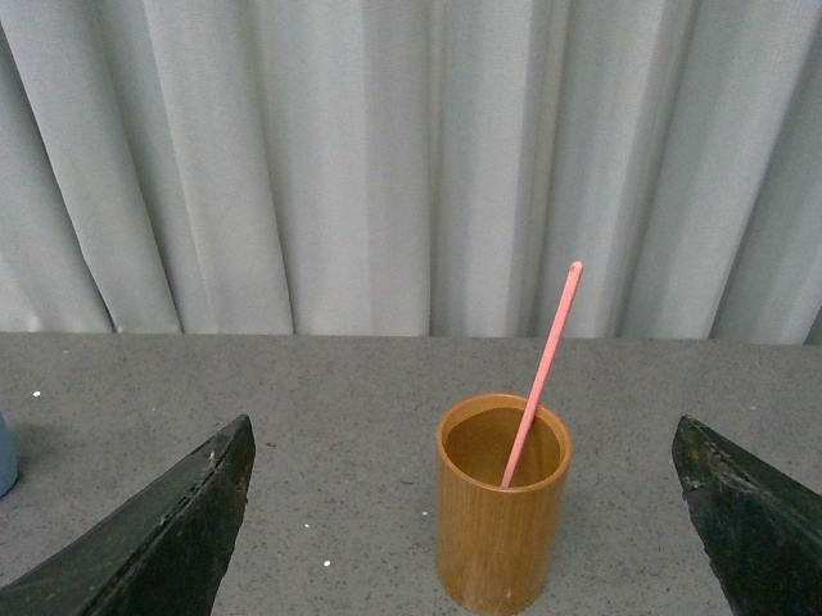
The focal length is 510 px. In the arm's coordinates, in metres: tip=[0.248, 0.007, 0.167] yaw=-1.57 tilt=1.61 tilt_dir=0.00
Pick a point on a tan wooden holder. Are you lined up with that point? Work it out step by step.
Tan wooden holder: pixel (501, 517)
Where the gripper would land if lowered straight down: below the image
Error right in the image ≈ 0.037 m
Error up in the image ≈ 0.122 m
Image right, in the arm's axes = (cos(yaw), sin(yaw)) = (cos(-1.57), sin(-1.57)) = (0.001, -1.000)
Image up, in the arm's axes = (-sin(yaw), cos(yaw)) = (1.000, 0.001)
Move = error right × image right + error up × image up = 0.037 × (0.001, -1.000) + 0.122 × (1.000, 0.001) = (0.122, -0.037) m
Goal = tip + move = (0.248, 0.007) + (0.122, -0.037) = (0.370, -0.030) m
Length of the move = √(0.122² + (-0.037)²) = 0.127 m
Lined up (within 0.02 m)? 0.127 ≥ 0.02, so no
